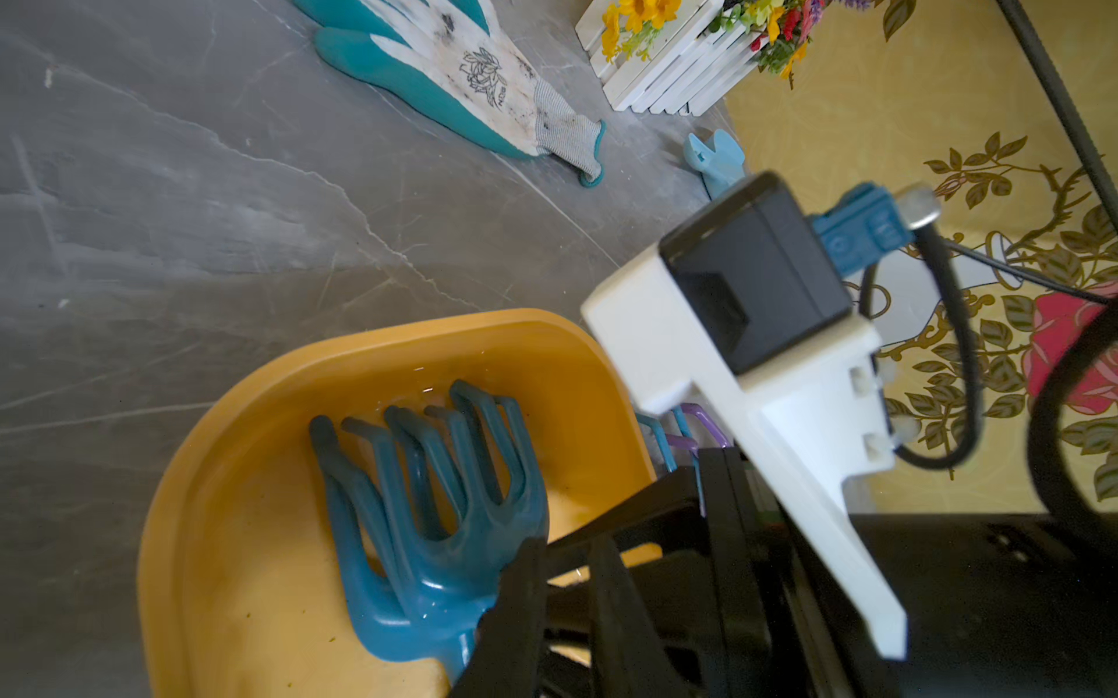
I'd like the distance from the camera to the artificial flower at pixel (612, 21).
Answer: approximately 31.8 cm
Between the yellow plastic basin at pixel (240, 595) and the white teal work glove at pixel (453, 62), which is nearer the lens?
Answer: the yellow plastic basin
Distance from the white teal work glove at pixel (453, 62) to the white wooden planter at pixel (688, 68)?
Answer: approximately 26.4 cm
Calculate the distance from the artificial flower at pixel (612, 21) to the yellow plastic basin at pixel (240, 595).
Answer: approximately 40.3 cm
